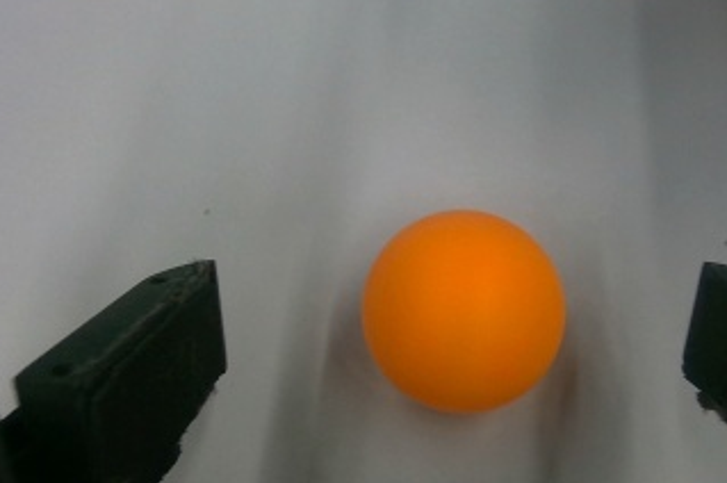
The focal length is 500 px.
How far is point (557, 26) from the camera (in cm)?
14.8
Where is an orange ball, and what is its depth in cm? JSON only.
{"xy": [461, 290], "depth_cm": 8.1}
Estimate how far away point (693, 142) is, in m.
0.134
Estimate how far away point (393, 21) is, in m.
0.150
